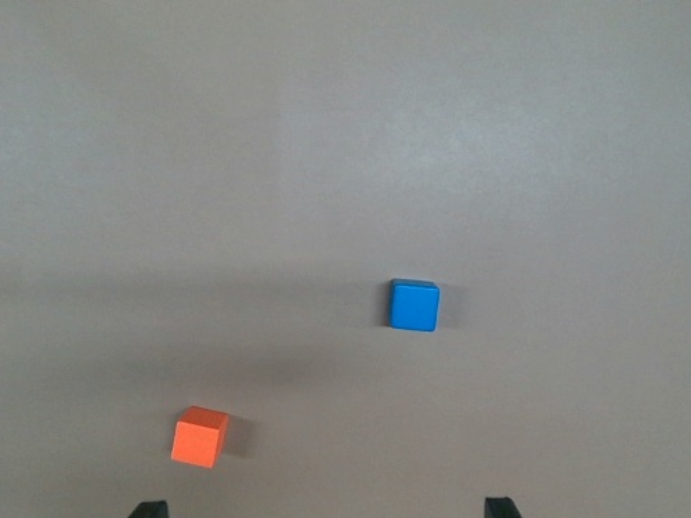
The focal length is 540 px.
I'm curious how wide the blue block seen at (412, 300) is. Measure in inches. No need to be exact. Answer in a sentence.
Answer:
Side to side, the width of the blue block seen at (412, 300) is about 2 in.
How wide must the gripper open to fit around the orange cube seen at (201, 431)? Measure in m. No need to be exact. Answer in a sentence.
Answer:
The estimated width of the orange cube seen at (201, 431) is 0.05 m.
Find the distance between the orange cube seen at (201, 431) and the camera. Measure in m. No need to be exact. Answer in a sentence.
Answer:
The distance between the lens and the orange cube seen at (201, 431) is 0.62 m.
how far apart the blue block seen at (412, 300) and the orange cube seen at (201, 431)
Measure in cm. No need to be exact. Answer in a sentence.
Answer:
The vector from the blue block seen at (412, 300) to the orange cube seen at (201, 431) has a length of 29 cm.
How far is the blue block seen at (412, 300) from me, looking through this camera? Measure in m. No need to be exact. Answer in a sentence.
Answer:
From where the picture was taken, the blue block seen at (412, 300) is about 0.58 m away.
